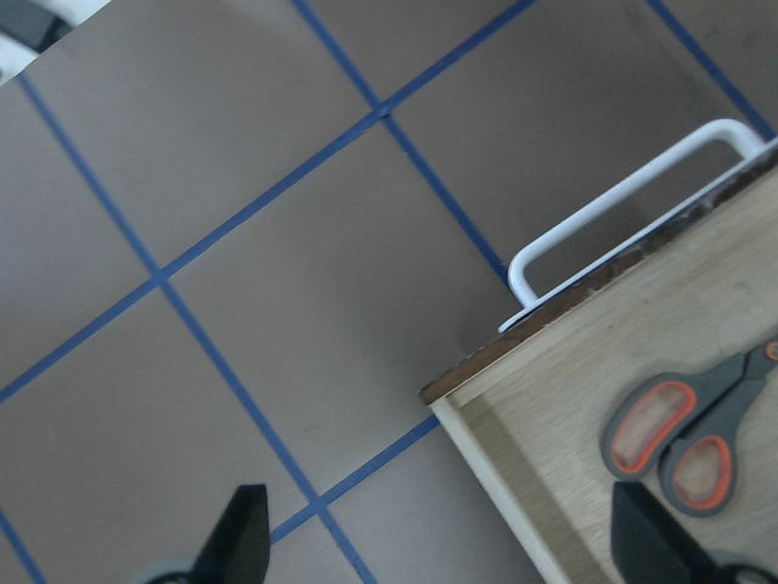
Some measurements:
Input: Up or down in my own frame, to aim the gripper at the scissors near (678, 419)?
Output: down
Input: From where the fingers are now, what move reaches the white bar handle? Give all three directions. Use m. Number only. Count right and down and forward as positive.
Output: [+0.184, -0.135, +0.182]
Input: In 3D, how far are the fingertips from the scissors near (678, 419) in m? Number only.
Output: 0.235
